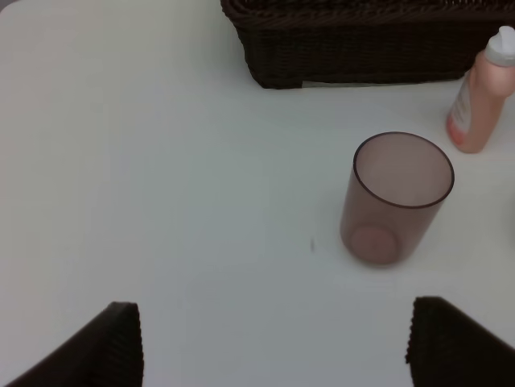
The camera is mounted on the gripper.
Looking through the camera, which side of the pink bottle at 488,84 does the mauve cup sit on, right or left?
left
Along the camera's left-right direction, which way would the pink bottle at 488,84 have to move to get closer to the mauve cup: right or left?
left
